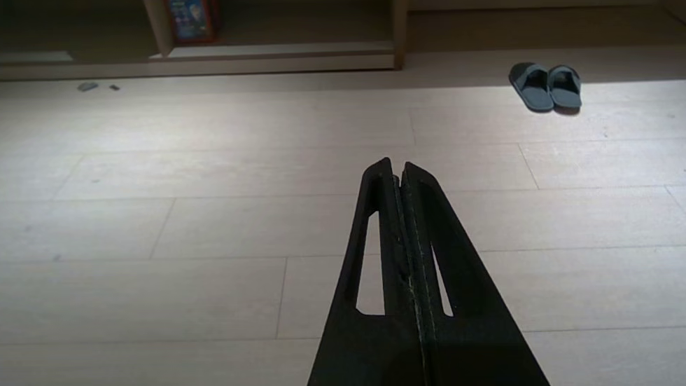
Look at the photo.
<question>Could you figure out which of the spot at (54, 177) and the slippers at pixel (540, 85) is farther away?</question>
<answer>The slippers at pixel (540, 85) is the more distant one.</answer>
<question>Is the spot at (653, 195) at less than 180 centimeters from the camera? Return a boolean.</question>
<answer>true</answer>
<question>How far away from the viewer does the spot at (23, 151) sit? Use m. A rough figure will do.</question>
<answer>Roughly 1.31 meters from the viewpoint.</answer>
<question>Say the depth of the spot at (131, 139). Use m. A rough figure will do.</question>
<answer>About 1.34 meters.</answer>
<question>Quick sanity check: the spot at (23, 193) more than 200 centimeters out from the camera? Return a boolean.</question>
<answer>false</answer>
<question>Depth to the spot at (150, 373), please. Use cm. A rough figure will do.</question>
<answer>80 centimeters or so.</answer>
